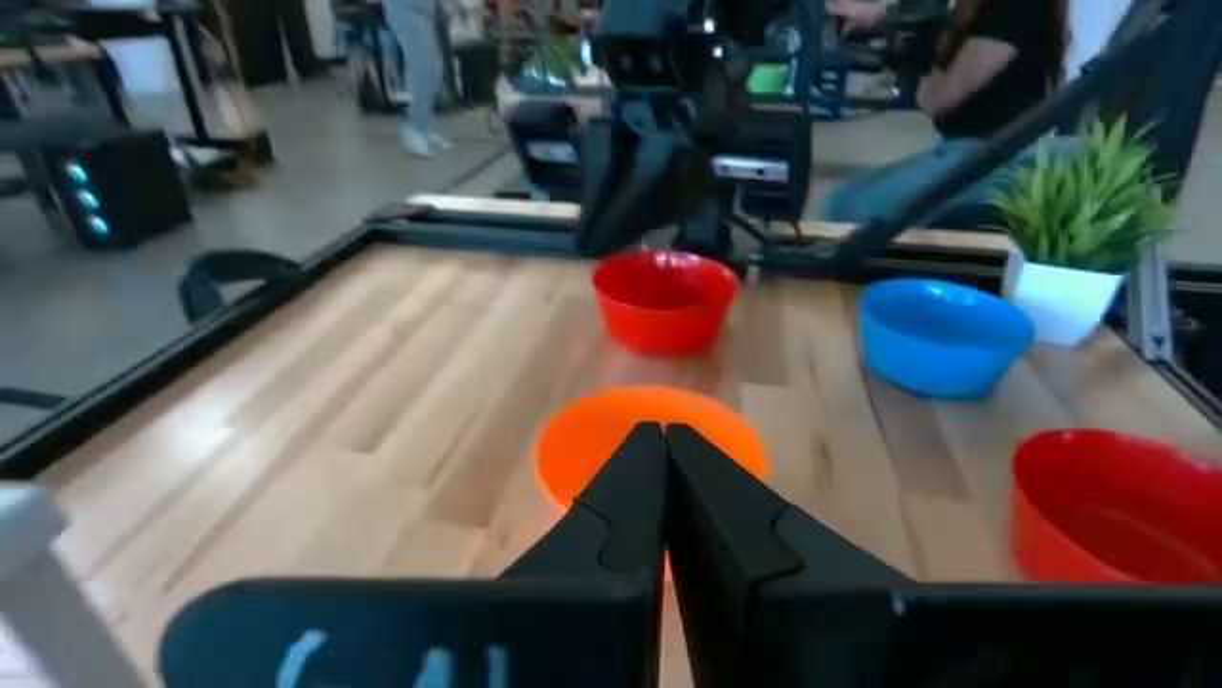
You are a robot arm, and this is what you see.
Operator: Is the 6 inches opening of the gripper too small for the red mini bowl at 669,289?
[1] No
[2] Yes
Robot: [1]
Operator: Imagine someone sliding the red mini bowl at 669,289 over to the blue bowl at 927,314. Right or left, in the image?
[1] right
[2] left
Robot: [1]
